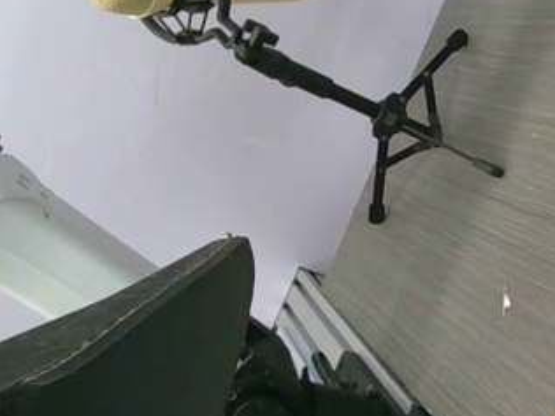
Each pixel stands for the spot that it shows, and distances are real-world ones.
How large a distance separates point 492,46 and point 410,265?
206 mm

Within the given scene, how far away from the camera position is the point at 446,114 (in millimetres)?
682

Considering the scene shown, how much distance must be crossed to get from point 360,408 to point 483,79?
29.1 cm

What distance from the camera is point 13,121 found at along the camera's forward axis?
78.7cm

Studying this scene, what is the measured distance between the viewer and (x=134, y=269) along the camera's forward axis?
50.9 cm

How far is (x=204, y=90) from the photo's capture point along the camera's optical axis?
31.93 inches

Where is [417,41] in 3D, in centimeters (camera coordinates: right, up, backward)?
(15.7, 18.9, -84.4)

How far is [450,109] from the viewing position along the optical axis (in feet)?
2.216

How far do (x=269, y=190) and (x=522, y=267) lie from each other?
0.403 m

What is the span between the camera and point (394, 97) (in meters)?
0.643

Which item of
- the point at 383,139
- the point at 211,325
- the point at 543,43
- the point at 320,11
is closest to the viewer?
the point at 211,325

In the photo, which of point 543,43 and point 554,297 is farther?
point 543,43

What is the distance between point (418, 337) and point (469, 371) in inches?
3.29

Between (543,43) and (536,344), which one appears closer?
(536,344)

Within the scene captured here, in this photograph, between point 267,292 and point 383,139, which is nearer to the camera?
point 383,139

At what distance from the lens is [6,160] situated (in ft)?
1.633

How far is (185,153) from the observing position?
32.52 inches

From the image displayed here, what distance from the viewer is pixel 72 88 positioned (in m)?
0.788

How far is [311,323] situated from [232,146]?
0.204m

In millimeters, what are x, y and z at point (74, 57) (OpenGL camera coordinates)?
(-185, 144, -779)

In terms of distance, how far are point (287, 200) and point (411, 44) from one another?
0.733ft

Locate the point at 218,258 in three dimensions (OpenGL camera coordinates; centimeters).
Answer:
(-1.0, -0.9, -14.4)

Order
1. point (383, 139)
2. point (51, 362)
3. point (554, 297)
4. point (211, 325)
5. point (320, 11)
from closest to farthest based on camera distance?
point (51, 362) → point (211, 325) → point (554, 297) → point (383, 139) → point (320, 11)
